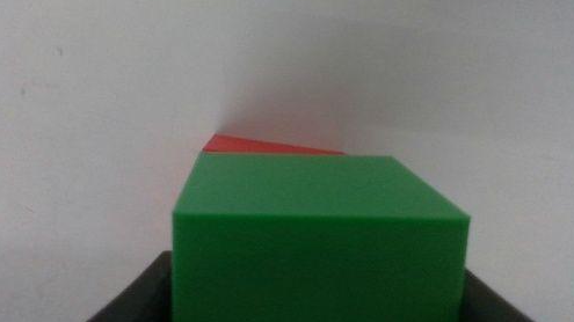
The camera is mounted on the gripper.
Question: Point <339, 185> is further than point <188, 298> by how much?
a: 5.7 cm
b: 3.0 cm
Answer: b

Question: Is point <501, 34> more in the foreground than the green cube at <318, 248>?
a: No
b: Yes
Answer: a

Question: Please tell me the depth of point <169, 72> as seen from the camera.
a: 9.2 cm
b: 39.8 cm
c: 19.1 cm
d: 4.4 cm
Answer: c

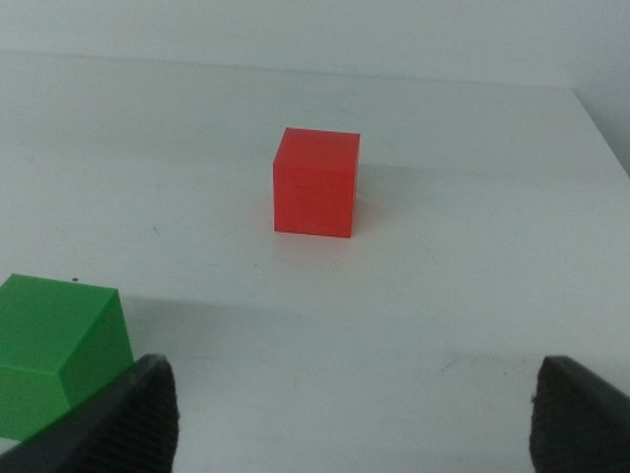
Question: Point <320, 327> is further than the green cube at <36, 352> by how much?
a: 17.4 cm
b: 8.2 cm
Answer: b

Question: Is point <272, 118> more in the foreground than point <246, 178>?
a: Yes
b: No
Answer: b

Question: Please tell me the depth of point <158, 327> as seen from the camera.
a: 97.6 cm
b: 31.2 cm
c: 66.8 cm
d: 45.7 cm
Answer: b

